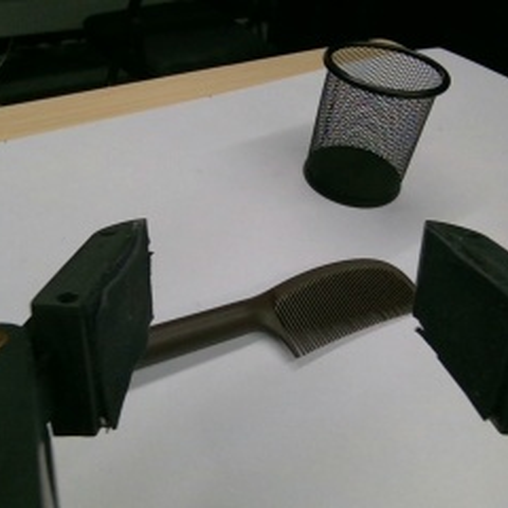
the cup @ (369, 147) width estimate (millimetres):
75
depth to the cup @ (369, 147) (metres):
0.328
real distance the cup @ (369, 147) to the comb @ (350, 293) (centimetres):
11.1
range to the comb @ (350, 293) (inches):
11.3
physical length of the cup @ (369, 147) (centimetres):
13.0
